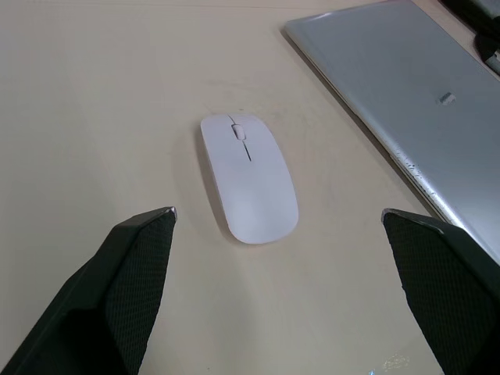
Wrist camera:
Question: Give me the range from the camera to the mouse.
Answer: about 220 millimetres

Question: Looking at the mouse, how wide is it?
Answer: about 56 millimetres

